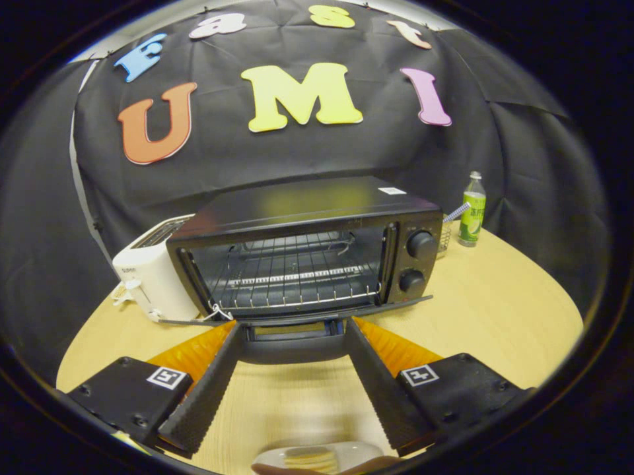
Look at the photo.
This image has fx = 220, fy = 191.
Let me know the depth of the black toaster oven at pixel (306, 254).
[1] 9.1 centimetres
[2] 90.8 centimetres
[3] 19.5 centimetres
[4] 42.1 centimetres
-> 4
Out of the white slot toaster at pixel (150, 277) and pixel (409, 387), which one is the farther away?
[1] pixel (409, 387)
[2] the white slot toaster at pixel (150, 277)
-> 2
Judge whether pixel (409, 126) lies more than 30 centimetres away from the camera.
[1] Yes
[2] No
-> 1
Along the viewing direction, how far away is pixel (422, 146)?
[1] 32.3 centimetres
[2] 17.1 centimetres
[3] 61.1 centimetres
-> 3
Quick one: depth of pixel (138, 241)?
[1] 28.8 centimetres
[2] 3.4 centimetres
[3] 7.0 centimetres
[4] 14.2 centimetres
-> 1
Any idea how far the black toaster oven at pixel (306, 254) is from the white slot toaster at pixel (150, 277)?
[1] 51.2 centimetres
[2] 28.3 centimetres
-> 2
